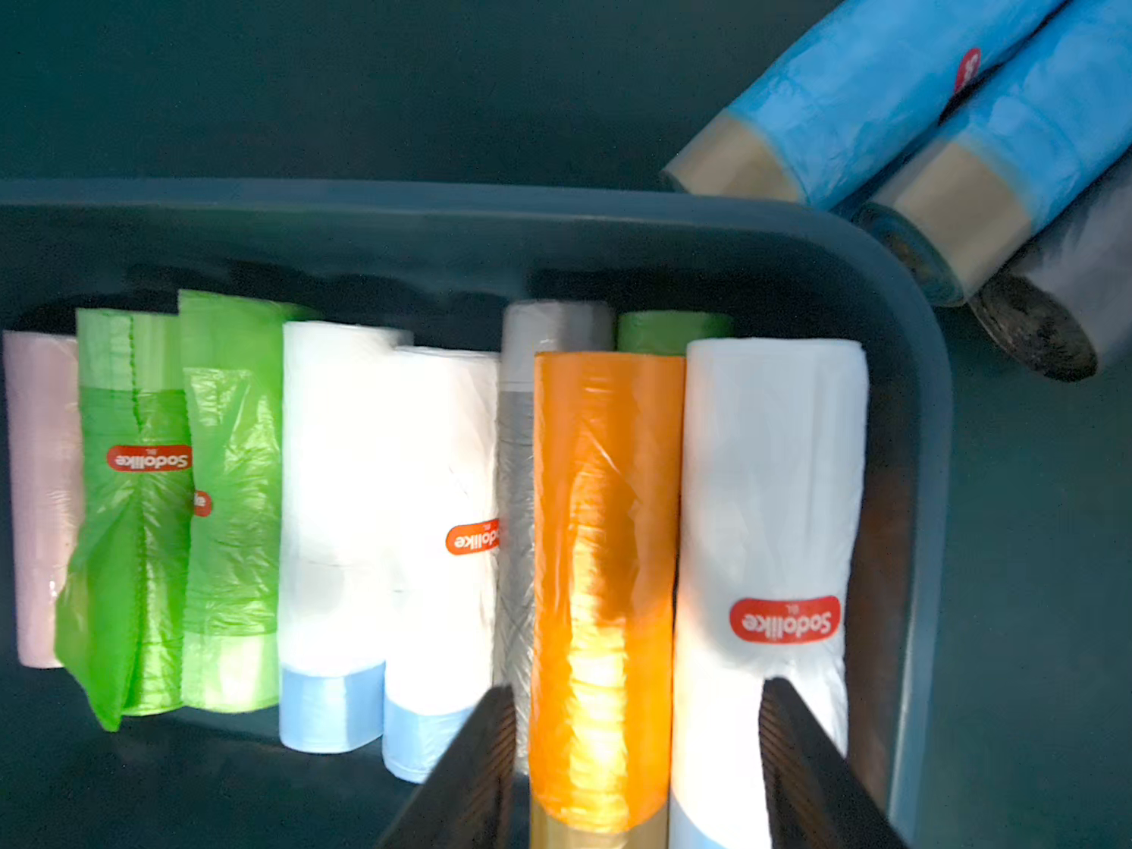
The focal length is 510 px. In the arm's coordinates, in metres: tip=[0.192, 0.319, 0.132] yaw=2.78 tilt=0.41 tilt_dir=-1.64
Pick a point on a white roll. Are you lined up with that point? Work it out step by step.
White roll: at (765, 488)
Going straight down, the gripper lands at: (655, 626)
Offset right in the image ≈ 0.027 m
Offset up in the image ≈ 0.037 m
Image right, in the arm's axes = (cos(yaw), sin(yaw)) = (cos(2.78), sin(2.78)) = (-0.935, 0.354)
Image up, in the arm's axes = (-sin(yaw), cos(yaw)) = (-0.354, -0.935)
Move = offset right · image right + offset up · image up = 0.027 · (-0.935, 0.354) + 0.037 · (-0.354, -0.935) = (-0.038, -0.025) m
Target = tip + move = (0.192, 0.319) + (-0.038, -0.025) = (0.154, 0.294) m
Length of the move = √((-0.038)² + (-0.025)²) = 0.045 m
Lined up (within 0.02 m)? 0.045 ≥ 0.02, so no
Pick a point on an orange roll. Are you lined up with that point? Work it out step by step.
Orange roll: at (604, 552)
Going straight down, the gripper lands at: (655, 626)
Offset right in the image ≈ -0.013 m
Offset up in the image ≈ 0.018 m
Image right, in the arm's axes = (cos(yaw), sin(yaw)) = (cos(2.78), sin(2.78)) = (-0.935, 0.354)
Image up, in the arm's axes = (-sin(yaw), cos(yaw)) = (-0.354, -0.935)
Move = offset right · image right + offset up · image up = -0.013 · (-0.935, 0.354) + 0.018 · (-0.354, -0.935) = (0.006, -0.021) m
Target = tip + move = (0.192, 0.319) + (0.006, -0.021) = (0.198, 0.298) m
Length of the move = √(0.006² + (-0.021)²) = 0.022 m
Lined up (within 0.02 m)? 0.022 ≥ 0.02, so no
